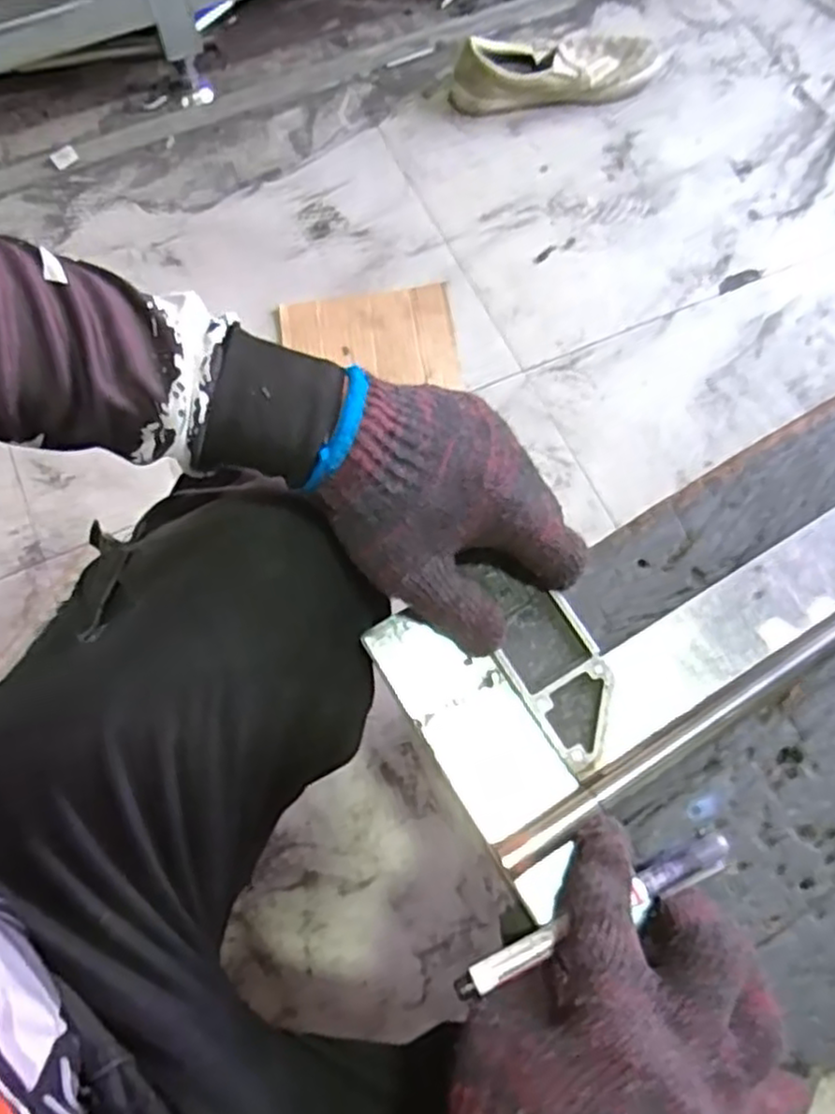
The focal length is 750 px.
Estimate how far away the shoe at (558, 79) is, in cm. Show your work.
Edge pixels: (453, 70), (662, 67)
Actual size across the line of sight ≈ 28.7 cm
Size in pixels = √((662 − 453)² + (70 − 67)²) = 209 px
Distance from the camera = focal length × actual size / size in pixels = 750 × 28.7 / 209 = 103.0 cm
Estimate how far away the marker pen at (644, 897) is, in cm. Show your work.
Edge pixels: (464, 1000), (729, 842)
Actual size across the line of sight ≈ 13.6 cm
Size in pixels = √((729 − 464)² + (1000 − 842)²) = 309 px
Distance from the camera = focal length × actual size / size in pixels = 750 × 13.6 / 309 = 33.0 cm
